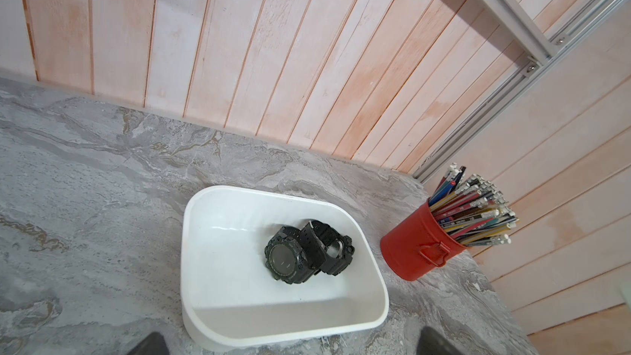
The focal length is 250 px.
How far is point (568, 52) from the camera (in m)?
0.532
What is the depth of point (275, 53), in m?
0.425
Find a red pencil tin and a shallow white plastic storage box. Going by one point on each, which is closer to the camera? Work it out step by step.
Red pencil tin: pixel (417, 246), depth ≈ 40.4 cm
Shallow white plastic storage box: pixel (241, 308), depth ≈ 28.3 cm
Compare the depths: 28.3 < 40.4
Closer to the camera: shallow white plastic storage box
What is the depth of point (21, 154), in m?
0.279
